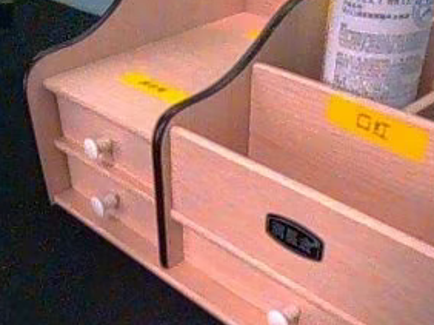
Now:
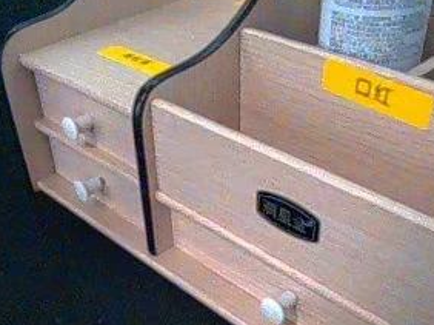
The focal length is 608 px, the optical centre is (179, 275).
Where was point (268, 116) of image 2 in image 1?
[275, 143]
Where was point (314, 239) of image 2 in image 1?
[318, 258]
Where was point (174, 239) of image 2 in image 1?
[185, 254]
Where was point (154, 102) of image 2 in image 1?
[173, 129]
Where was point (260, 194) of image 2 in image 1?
[270, 217]
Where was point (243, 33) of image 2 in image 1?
[255, 67]
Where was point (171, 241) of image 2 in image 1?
[182, 255]
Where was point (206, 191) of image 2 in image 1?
[219, 211]
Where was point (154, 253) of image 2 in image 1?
[166, 266]
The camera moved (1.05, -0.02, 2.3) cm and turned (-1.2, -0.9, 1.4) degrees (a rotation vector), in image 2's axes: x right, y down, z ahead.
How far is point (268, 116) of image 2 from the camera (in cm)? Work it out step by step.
Same point in image 1: (275, 143)
Lens distortion: small
With the camera's turn undone = (275, 143) rotated by (1.2, 0.9, -1.4) degrees = (282, 127)
Parallax in x = 282 - 268 = 14 px
Pixels from centre = 282 - 179 = 103 px
Depth = (focal length · move right - pixels from centre · move ahead) / parallax = (608 · 1.05 - 103 · 2.3) / 14 = (638.4 - 236.9) / 14 = 401.5 / 14 = 28.7 cm
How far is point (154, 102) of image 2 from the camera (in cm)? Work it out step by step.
Same point in image 1: (173, 129)
Lens distortion: small
With the camera's turn undone = (173, 129) rotated by (1.2, 0.9, -1.4) degrees = (179, 116)
Parallax in x = 179 - 154 = 25 px
Pixels from centre = 179 - 179 = 0 px
Depth = (focal length · move right - pixels from centre · move ahead) / parallax = (608 · 1.05 - 0 · 2.3) / 25 = (638.4 - 0) / 25 = 638.4 / 25 = 25.5 cm
